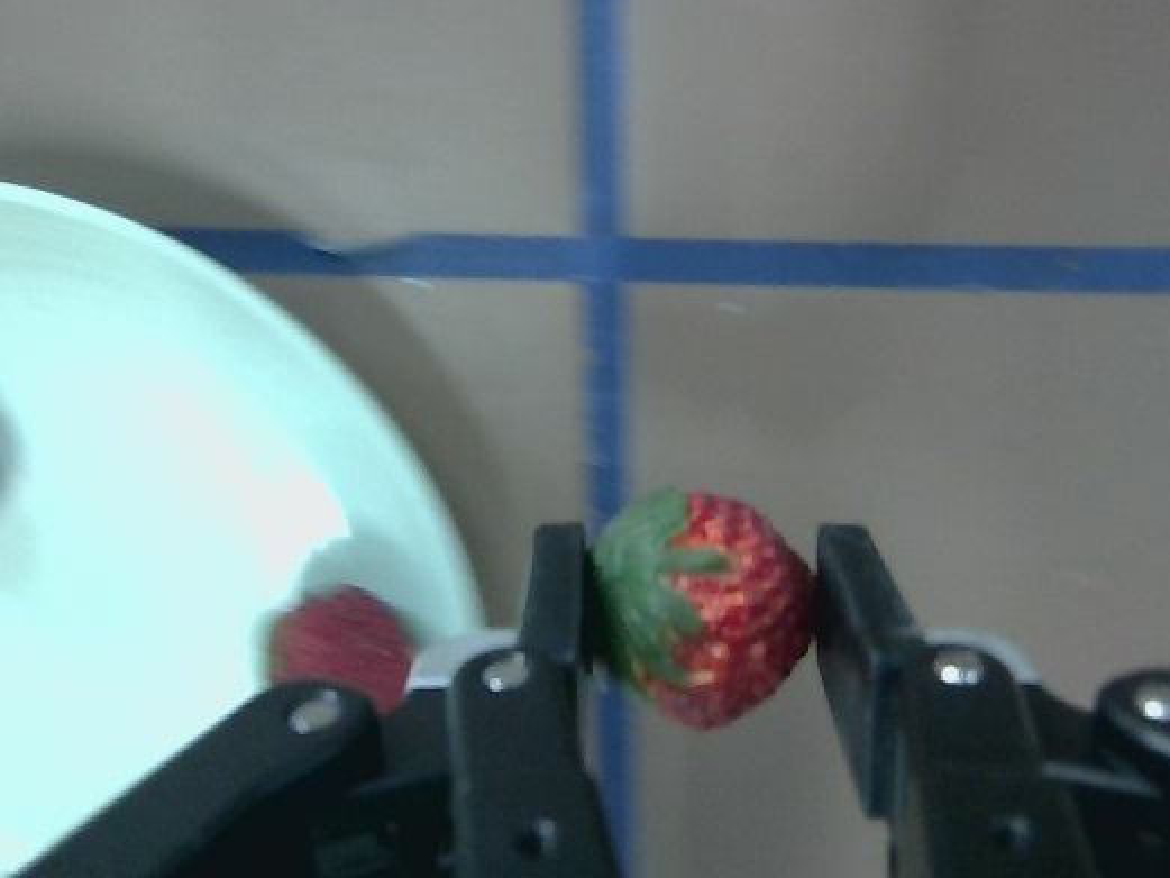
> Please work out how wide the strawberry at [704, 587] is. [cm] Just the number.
3.2
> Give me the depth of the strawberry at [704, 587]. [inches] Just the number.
5.5
